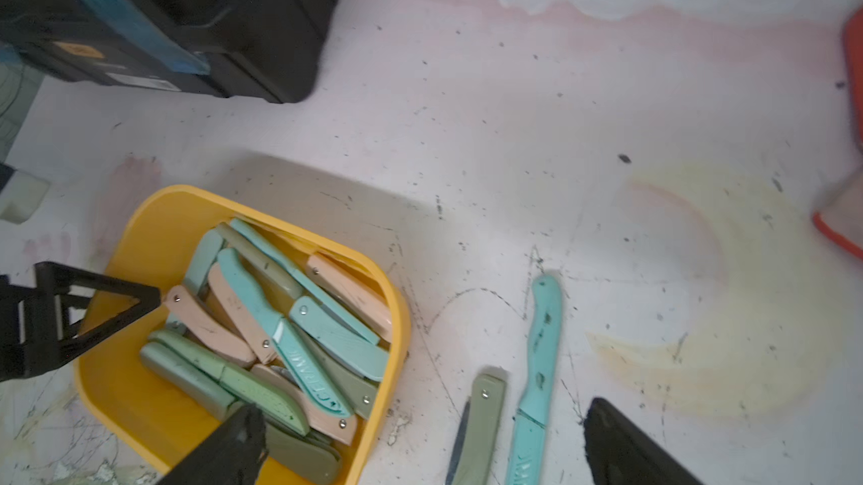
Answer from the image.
How close are the fingertips to the olive fruit knife at (479,429), distance-wise? Use millimeters. 151 mm
Can you confirm the jaws are lined up with the teal fruit knife at (540,377) to within 49 mm? (Y/N) N
If the hand keeps moving straight where it points, how far until the fingertips are level with the teal fruit knife at (540,377)? Use millimeters. 95 mm
